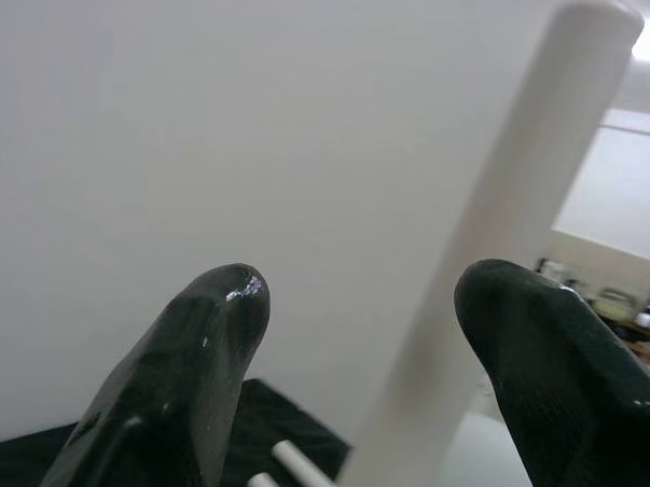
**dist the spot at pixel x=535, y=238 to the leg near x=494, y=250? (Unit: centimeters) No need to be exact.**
1cm

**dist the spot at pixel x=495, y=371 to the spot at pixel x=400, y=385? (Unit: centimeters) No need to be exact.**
4cm

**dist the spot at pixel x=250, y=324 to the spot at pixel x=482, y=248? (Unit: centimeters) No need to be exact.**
6cm

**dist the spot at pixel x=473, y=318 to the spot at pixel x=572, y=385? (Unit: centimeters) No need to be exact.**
3cm

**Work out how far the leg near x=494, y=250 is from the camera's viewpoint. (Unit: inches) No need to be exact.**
4in

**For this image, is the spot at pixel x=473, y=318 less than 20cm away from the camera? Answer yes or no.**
yes

